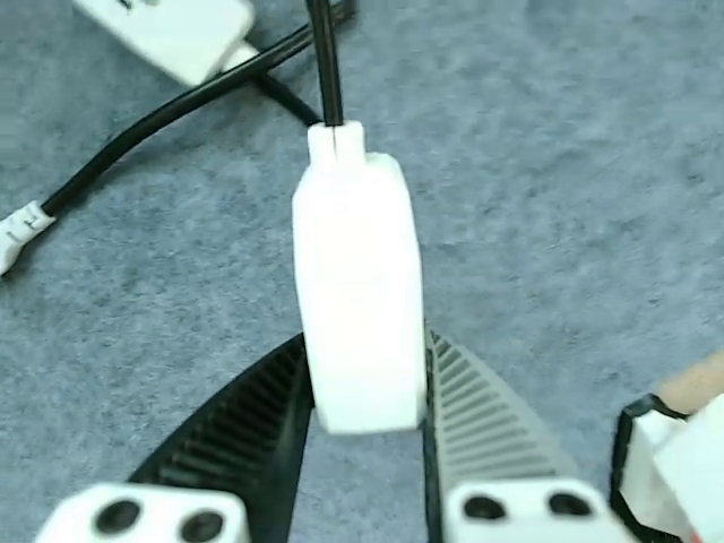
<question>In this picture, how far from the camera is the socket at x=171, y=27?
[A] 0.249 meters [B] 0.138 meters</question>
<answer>[B]</answer>
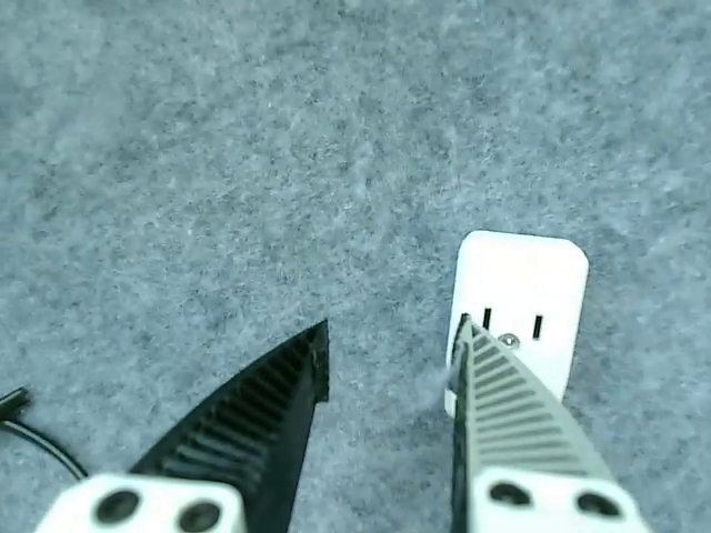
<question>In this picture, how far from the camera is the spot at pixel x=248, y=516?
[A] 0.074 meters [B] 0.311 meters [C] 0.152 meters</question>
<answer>[A]</answer>
